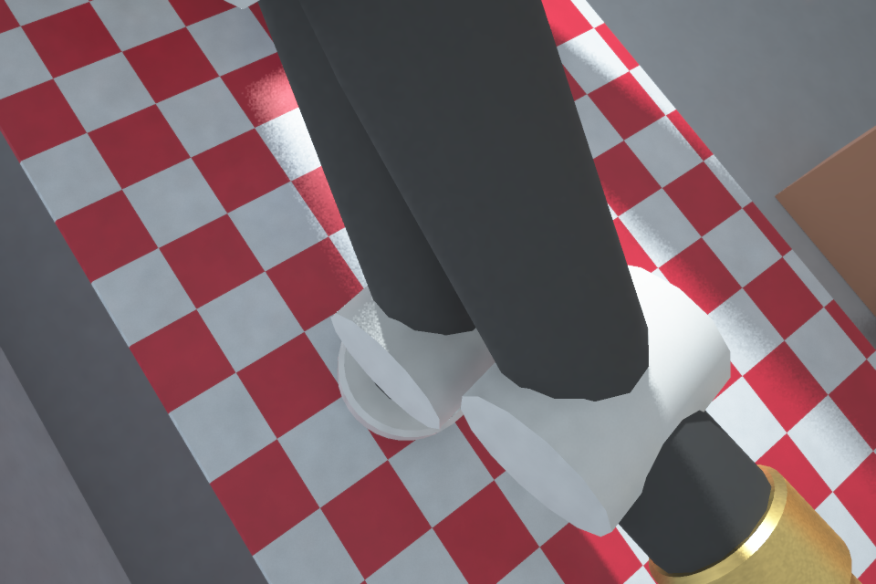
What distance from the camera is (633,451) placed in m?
0.221

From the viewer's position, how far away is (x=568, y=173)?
174 mm

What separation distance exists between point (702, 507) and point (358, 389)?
23.8cm

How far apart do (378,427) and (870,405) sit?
41.9 cm

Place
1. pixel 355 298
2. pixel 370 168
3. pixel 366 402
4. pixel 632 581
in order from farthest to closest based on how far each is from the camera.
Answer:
pixel 632 581, pixel 366 402, pixel 355 298, pixel 370 168

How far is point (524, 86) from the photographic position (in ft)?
0.509

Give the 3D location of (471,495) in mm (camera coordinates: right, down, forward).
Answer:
(24, 145, 436)

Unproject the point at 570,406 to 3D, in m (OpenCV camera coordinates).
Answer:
(0.047, 0.041, 0.218)

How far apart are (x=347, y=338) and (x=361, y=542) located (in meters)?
0.177

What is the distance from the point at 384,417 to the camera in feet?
1.337

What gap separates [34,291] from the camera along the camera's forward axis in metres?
1.036

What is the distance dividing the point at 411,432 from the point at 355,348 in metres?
0.118

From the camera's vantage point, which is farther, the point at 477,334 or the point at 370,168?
the point at 477,334

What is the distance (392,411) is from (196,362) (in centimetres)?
14.4

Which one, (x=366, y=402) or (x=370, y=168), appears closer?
(x=370, y=168)

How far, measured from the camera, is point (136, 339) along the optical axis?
42.9cm

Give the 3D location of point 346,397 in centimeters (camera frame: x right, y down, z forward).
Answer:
(-6.2, 7.1, 41.1)

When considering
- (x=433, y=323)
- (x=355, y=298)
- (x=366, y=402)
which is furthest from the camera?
(x=366, y=402)

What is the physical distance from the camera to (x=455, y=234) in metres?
0.181

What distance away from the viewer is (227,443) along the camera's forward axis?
418mm

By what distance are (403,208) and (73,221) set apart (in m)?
0.349

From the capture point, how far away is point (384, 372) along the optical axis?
0.302 metres

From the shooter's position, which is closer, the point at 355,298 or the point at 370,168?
the point at 370,168
